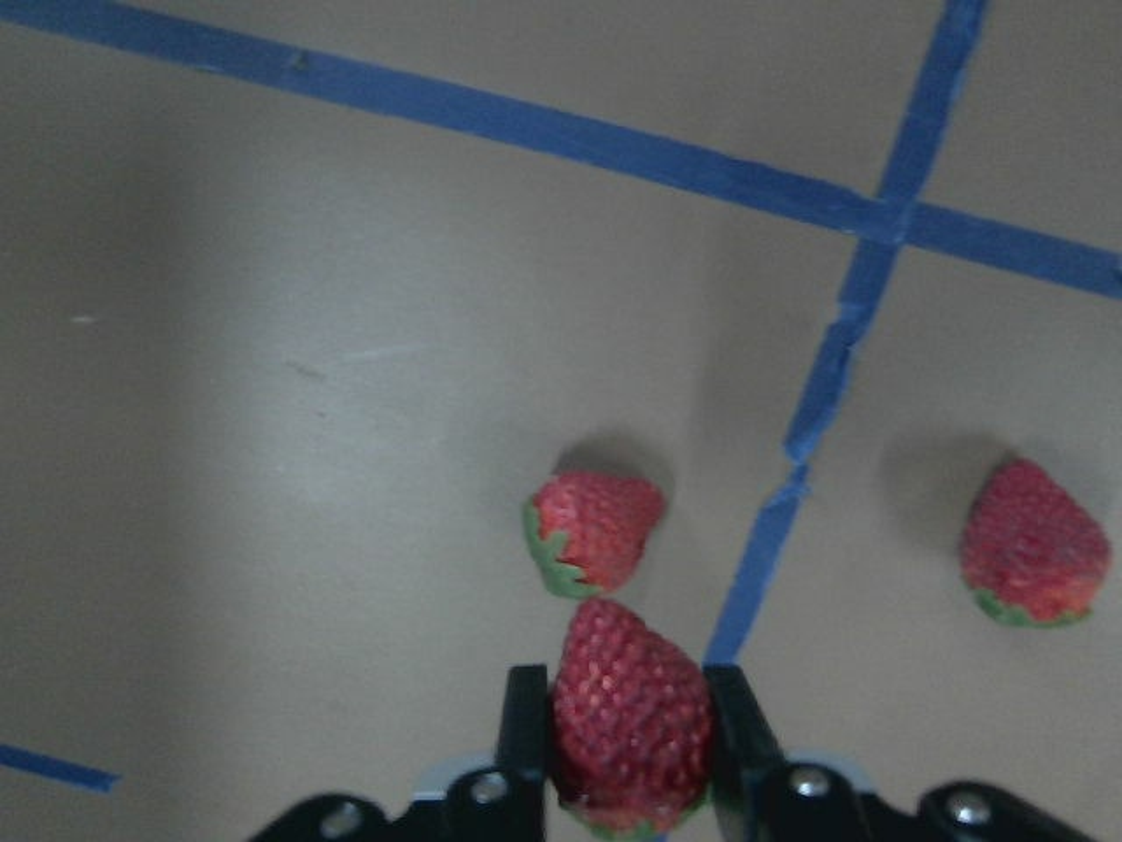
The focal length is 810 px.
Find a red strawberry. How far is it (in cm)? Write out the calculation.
Pixel: (633, 709)
Edge pixels: (554, 718), (710, 718)
Span in the image = 710 - 554 = 156 px
True span ≈ 2.5 cm
Distance = focal length * true span / span in the image = 810 * 2.5 / 156 = 13.0 cm
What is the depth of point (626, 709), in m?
0.127
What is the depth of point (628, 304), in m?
0.197
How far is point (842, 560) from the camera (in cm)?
21.9
